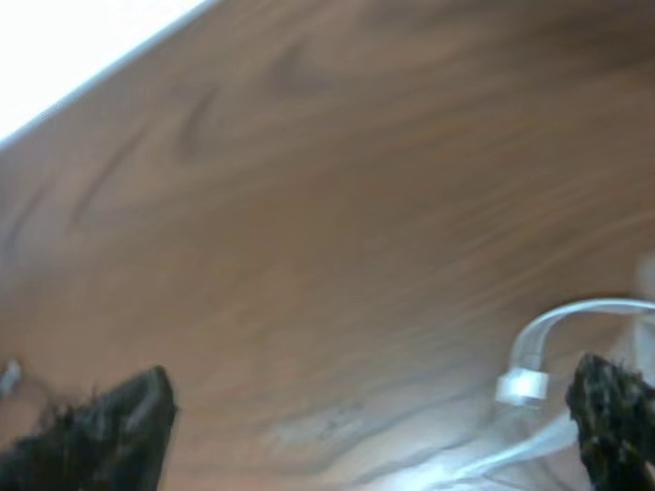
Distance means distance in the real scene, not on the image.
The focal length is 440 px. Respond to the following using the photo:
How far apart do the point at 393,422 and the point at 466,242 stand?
11.6cm

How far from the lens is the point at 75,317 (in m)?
0.40

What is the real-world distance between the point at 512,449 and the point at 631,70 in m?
0.20

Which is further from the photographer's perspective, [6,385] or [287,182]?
[6,385]

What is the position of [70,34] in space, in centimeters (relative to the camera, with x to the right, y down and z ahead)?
(-19.3, -15.9, 34.5)

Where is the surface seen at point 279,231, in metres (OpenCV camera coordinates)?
(-0.032, -0.010, 0.299)

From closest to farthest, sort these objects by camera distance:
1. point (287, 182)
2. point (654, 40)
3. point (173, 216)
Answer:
point (654, 40) → point (287, 182) → point (173, 216)

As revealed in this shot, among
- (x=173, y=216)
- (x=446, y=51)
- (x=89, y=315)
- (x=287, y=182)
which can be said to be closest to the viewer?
(x=446, y=51)

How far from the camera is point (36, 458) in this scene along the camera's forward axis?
0.205ft

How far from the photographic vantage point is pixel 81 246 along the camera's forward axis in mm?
396

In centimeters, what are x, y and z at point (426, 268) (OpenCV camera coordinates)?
(5.7, 1.3, 25.2)

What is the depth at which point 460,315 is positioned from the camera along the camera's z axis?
243 mm

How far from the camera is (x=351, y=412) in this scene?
277 millimetres

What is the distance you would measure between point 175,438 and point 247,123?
244 mm

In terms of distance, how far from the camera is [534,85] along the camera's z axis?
222mm

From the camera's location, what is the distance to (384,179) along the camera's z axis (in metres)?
0.26

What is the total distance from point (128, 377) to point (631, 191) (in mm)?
376

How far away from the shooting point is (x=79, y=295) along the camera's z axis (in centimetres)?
39.9

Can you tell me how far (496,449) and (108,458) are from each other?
21.9 centimetres

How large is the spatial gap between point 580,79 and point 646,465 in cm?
19.8

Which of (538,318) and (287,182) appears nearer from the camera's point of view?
(538,318)

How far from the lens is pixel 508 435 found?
0.763ft

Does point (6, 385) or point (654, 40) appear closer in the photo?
point (654, 40)
